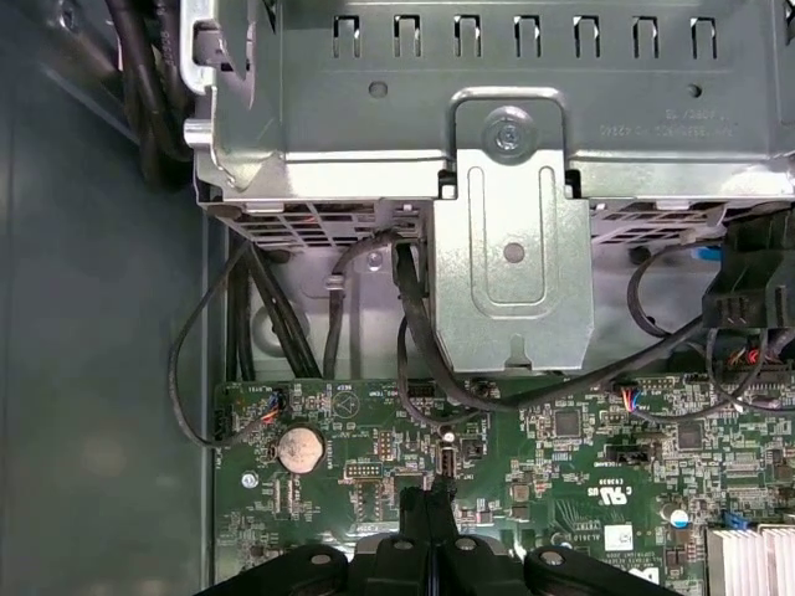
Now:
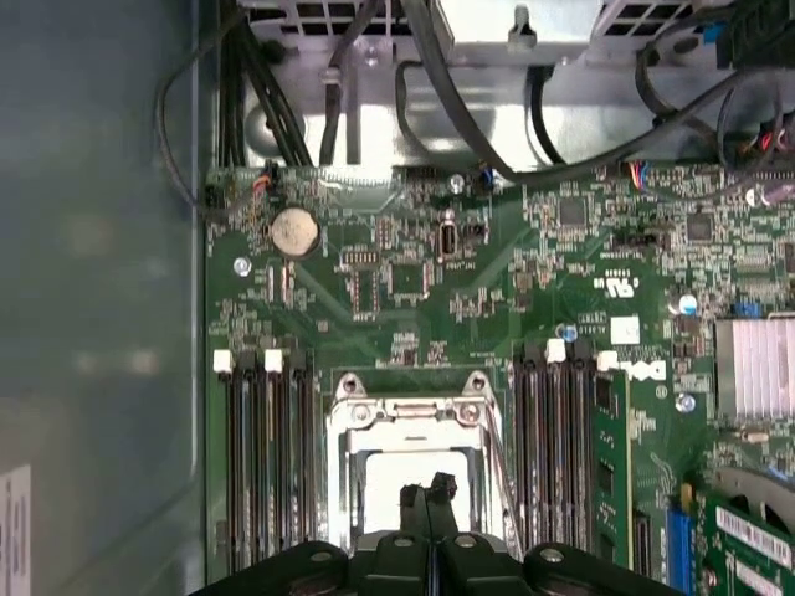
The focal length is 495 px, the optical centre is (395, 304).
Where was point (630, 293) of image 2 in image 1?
[623, 501]
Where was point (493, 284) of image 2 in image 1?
[491, 495]
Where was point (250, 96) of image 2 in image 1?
[256, 297]
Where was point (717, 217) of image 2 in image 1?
[707, 425]
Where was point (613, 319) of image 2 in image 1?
[606, 527]
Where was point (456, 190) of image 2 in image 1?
[455, 403]
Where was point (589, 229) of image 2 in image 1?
[583, 438]
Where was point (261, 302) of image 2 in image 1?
[268, 513]
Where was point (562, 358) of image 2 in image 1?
hidden
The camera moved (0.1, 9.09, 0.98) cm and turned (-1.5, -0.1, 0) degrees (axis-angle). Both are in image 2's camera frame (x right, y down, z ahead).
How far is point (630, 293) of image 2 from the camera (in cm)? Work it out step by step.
Match in image 1: (623, 501)
Lens distortion: small
Without the rotation = (623, 501) rotated by (1.5, 0.1, 0) degrees = (622, 486)
Shift in y = 486 − 293 = 193 px
Pixels from centre = 486 − 304 = 182 px
Depth = (focal length × move down − pixels from centre × move ahead) / shift = (495 × 9.09 − 182 × 0.98) / 193 = (4499.55 − 178.36) / 193 = 4321.19 / 193 = 22.4 cm
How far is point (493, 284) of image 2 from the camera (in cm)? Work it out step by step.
Match in image 1: (491, 495)
Lens distortion: small
Without the rotation = (491, 495) rotated by (1.5, 0.1, 0) degrees = (491, 480)
Shift in y = 480 − 284 = 196 px
Pixels from centre = 480 − 304 = 176 px
Depth = (focal length × move down − pixels from centre × move ahead) / shift = (495 × 9.09 − 176 × 0.98) / 196 = (4499.55 − 172.48) / 196 = 4327.07 / 196 = 22.1 cm
